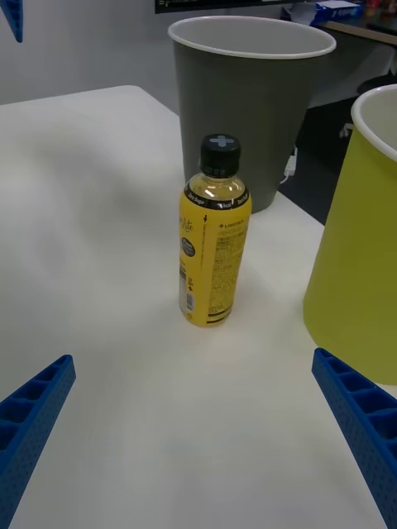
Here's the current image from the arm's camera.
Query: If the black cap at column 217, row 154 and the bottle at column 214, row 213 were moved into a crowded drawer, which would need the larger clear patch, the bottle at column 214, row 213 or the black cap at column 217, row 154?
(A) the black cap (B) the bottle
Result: (B)
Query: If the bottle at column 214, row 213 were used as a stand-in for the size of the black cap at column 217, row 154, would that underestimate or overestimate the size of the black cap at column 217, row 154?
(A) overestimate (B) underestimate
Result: (A)
